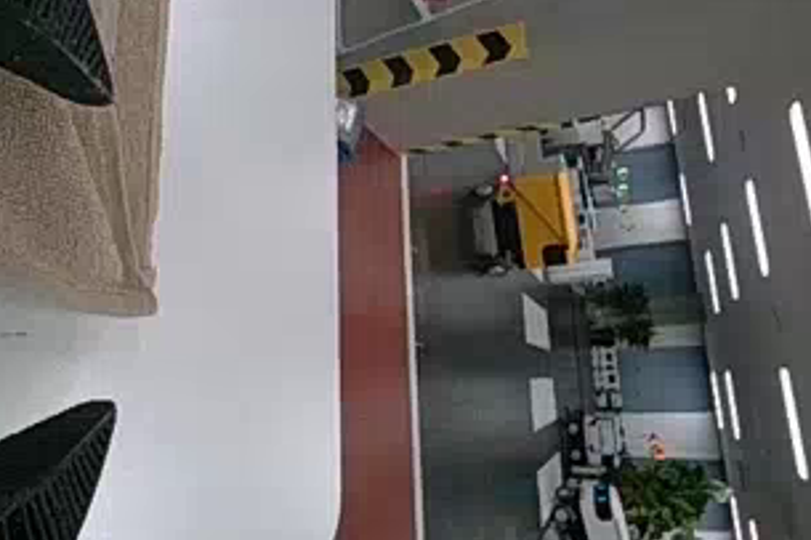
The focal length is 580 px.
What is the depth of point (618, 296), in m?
14.06
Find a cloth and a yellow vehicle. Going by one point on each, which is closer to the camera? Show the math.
Cloth: at (11, 187), depth ≈ 20.5 cm
Yellow vehicle: at (525, 216), depth ≈ 449.3 cm
Comparison: 20.5 < 449.3
Answer: cloth
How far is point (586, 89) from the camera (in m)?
2.40
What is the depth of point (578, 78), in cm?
230.3
